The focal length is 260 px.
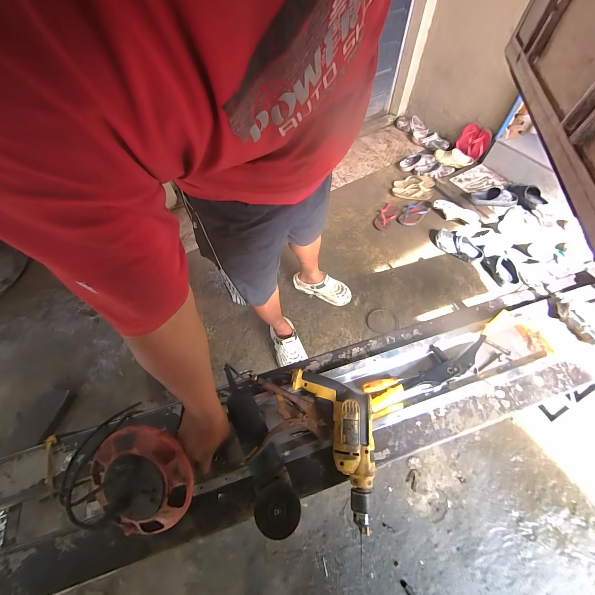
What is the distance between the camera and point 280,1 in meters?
0.164

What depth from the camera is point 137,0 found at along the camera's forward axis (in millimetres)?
135

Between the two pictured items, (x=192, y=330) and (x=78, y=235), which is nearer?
(x=78, y=235)

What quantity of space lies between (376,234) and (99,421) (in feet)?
5.252

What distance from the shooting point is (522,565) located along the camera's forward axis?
33.76 inches

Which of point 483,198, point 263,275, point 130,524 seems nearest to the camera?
point 130,524

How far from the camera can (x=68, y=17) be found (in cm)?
12.3

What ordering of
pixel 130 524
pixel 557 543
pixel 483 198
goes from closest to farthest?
1. pixel 130 524
2. pixel 557 543
3. pixel 483 198

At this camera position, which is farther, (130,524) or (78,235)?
(130,524)

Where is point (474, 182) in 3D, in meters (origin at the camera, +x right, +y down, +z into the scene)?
(1.076, -0.702, 1.604)

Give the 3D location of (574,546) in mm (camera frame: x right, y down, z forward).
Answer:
(936, 843, 892)

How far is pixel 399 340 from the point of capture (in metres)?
0.699

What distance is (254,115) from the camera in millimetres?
223

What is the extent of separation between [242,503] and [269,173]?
2.016 ft

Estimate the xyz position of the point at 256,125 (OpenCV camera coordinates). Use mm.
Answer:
(-37, -152, 234)

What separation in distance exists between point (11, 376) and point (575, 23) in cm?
197.5

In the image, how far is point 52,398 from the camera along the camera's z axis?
1096 millimetres

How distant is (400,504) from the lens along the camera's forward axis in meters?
0.927

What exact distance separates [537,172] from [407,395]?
157.2 cm

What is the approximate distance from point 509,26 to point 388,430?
2.061m

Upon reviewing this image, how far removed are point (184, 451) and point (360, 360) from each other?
0.432m

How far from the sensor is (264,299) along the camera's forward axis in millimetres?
889

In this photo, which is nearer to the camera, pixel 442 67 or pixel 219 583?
pixel 219 583
